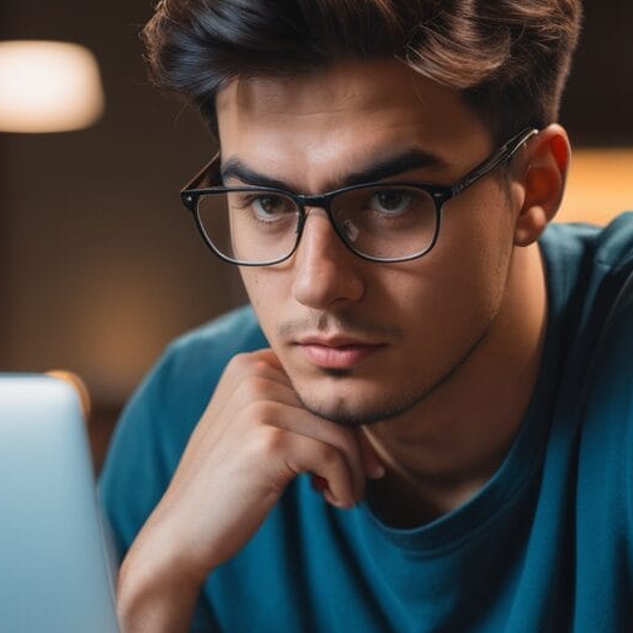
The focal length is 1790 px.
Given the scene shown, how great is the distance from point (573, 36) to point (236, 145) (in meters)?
0.37

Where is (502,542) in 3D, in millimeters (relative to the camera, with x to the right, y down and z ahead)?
(165, 200, 1572)

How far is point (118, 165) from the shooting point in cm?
835

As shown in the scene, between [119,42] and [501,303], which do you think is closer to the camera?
[501,303]

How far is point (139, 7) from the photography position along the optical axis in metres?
8.35

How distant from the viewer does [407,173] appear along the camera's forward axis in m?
1.46

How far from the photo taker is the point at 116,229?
8381 millimetres

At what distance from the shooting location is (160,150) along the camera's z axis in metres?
8.28

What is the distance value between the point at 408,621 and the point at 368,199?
1.32 feet

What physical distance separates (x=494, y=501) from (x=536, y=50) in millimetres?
402

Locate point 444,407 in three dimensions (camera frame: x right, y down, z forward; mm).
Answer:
(115, 82, 1605)

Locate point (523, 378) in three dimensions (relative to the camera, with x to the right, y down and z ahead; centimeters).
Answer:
(19, 6, 161)

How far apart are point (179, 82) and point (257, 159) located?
16 centimetres

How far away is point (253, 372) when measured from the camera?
1644 mm

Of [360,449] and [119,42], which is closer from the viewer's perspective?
[360,449]

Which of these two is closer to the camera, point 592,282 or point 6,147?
point 592,282

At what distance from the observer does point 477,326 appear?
1.53 metres

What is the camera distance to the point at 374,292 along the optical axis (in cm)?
146

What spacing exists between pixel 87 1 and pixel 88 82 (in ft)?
8.21

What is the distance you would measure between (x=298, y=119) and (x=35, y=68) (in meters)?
4.56

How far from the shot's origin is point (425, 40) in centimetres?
148
